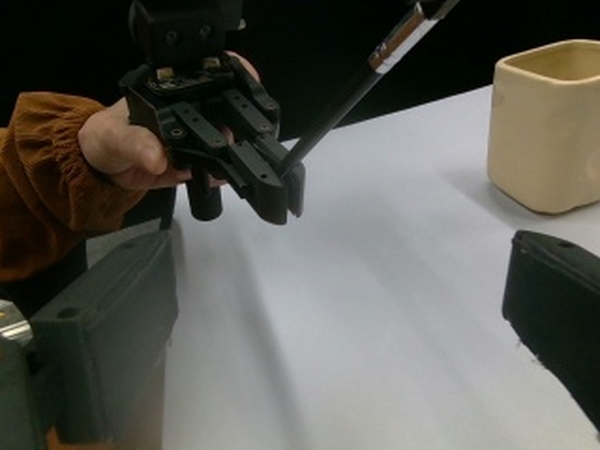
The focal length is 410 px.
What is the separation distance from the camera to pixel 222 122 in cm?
23.9

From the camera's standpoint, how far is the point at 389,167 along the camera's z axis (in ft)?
1.410

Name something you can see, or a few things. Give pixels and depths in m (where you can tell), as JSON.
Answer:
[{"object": "cream cup", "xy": [569, 122], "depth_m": 0.269}, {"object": "thin black brush", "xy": [349, 89]}]

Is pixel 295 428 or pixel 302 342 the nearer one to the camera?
pixel 295 428

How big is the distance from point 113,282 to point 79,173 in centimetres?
25.2

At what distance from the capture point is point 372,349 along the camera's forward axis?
9.95 inches

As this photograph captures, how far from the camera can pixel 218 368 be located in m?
0.263

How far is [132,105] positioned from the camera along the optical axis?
0.229 metres

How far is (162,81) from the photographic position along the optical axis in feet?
0.729

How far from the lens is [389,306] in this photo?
0.278m

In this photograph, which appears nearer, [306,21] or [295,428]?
[295,428]

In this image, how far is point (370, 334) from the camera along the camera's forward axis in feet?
0.858

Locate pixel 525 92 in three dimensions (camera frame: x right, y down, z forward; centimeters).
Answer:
(16.0, -9.3, 28.4)

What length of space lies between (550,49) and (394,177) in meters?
0.167

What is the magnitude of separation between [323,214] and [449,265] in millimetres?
129

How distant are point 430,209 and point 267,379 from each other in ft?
0.674

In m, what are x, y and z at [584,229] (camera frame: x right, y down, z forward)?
(0.213, 0.004, 0.300)

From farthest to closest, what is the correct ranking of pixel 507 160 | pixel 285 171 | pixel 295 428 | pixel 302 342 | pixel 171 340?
pixel 507 160, pixel 171 340, pixel 302 342, pixel 295 428, pixel 285 171
